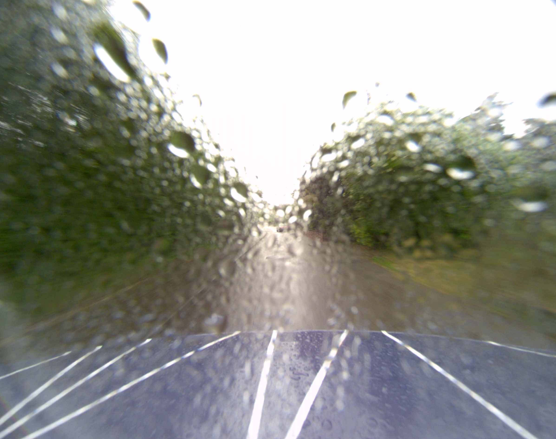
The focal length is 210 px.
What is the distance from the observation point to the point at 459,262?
5.99m

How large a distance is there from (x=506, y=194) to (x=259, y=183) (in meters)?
16.5

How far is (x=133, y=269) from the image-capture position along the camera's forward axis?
550cm

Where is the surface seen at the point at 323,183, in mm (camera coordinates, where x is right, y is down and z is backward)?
(2810, -2200, -13061)

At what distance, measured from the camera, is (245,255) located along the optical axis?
434 inches

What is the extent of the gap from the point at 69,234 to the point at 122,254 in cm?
166

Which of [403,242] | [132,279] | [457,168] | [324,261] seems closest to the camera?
[132,279]

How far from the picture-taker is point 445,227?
6.84m

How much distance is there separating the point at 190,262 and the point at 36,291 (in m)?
5.01

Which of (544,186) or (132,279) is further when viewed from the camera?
(544,186)

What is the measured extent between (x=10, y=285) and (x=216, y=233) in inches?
372

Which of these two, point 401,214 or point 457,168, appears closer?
point 457,168

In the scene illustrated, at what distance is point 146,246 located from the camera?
270 inches

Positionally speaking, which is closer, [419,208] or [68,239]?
[68,239]

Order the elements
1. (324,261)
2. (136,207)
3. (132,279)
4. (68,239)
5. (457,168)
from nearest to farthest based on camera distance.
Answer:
(68,239)
(132,279)
(136,207)
(457,168)
(324,261)

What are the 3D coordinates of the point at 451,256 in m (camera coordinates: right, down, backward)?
(5.60, 1.19, -6.84)

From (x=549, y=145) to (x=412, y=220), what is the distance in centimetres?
2188

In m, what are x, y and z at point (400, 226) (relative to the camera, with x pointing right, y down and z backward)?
(4.17, 0.23, -7.23)

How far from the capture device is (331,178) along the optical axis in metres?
12.8

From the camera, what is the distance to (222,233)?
1415 centimetres

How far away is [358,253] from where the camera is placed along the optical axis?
9.54m

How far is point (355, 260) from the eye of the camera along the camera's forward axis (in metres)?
8.88

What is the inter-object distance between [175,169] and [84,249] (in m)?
2.65
